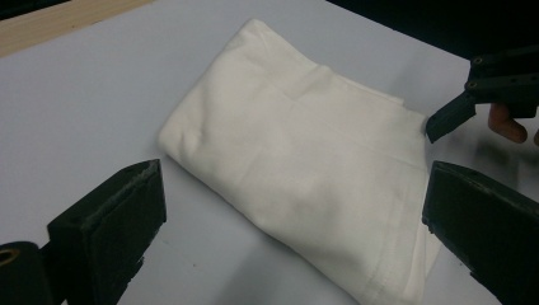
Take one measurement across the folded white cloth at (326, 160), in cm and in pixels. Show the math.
Real span ~ 19.7 cm
Edge pixels: (207, 70), (437, 244)
Apparent span = sqrt((437 - 207)**2 + (244 - 70)**2) = 288 px
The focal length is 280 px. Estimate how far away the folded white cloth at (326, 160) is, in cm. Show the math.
Distance from the camera = focal length * real span / apparent span = 280 * 19.7 / 288 = 19.2 cm
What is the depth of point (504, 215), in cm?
6.3
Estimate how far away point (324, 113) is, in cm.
20.9
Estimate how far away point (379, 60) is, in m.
0.324
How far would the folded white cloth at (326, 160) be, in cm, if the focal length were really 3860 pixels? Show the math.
Distance from the camera = focal length * real span / apparent span = 3860 * 19.7 / 288 = 264.0 cm
